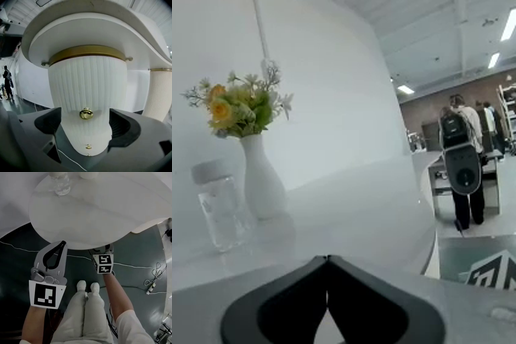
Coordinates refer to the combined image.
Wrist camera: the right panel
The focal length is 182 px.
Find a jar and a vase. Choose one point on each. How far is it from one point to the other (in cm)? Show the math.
Jar: pixel (217, 209), depth: about 26.3 cm
Vase: pixel (261, 189), depth: about 42.1 cm
Difference across the image: about 2.1 cm
Depth difference = 42.1 - 26.3 = 15.8 cm
Total distance = sqrt(difference across the image^2 + depth difference^2) = sqrt(2.1^2 + 15.8^2) = 15.9 cm
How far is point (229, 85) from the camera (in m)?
0.37
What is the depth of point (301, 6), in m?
1.12
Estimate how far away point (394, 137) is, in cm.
200.2
